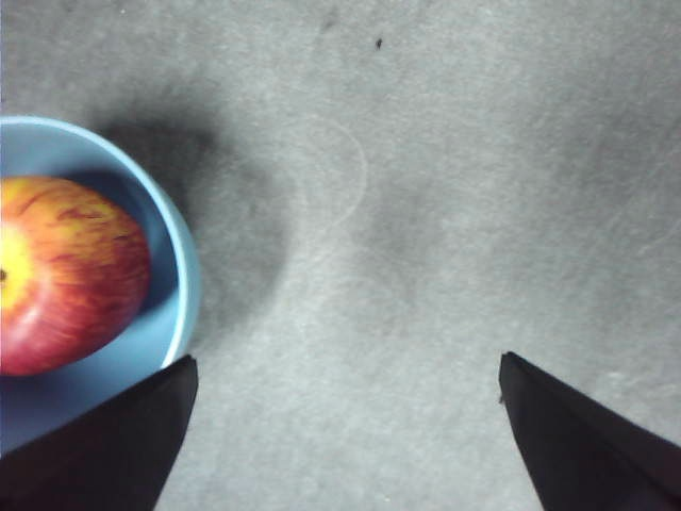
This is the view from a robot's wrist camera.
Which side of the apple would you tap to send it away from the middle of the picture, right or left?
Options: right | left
right
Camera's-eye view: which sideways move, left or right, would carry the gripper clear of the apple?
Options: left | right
right
